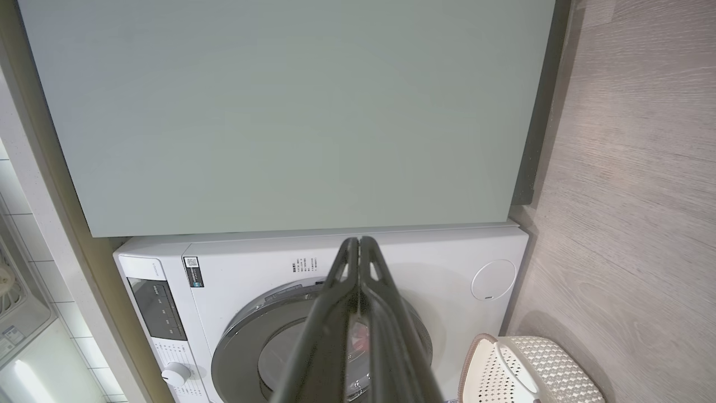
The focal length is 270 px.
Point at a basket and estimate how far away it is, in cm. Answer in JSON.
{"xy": [521, 370], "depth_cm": 49.7}
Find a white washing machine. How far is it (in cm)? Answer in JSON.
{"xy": [225, 287], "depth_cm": 54.1}
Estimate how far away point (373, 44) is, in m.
0.433
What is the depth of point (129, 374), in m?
0.565
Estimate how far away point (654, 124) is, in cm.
38.6
